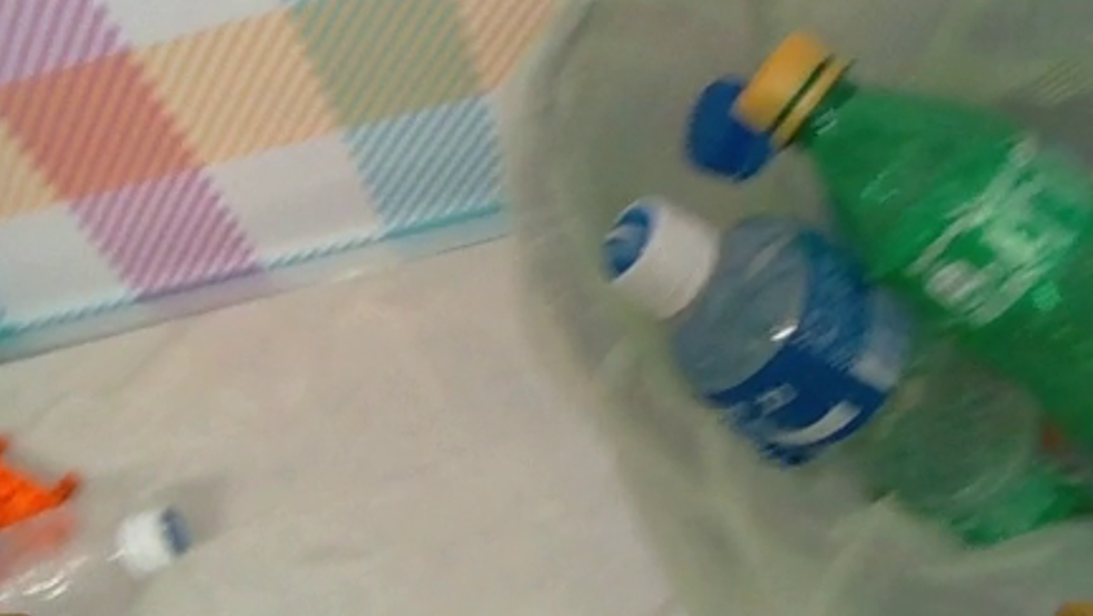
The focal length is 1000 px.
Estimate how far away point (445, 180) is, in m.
0.63
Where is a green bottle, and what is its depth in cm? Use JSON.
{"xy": [973, 218], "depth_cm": 27.2}
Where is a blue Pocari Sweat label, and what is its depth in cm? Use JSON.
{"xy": [826, 382], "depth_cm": 29.2}
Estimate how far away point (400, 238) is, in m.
0.65
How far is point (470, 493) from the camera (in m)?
0.51
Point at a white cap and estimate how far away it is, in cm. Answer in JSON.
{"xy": [657, 243], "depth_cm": 28.4}
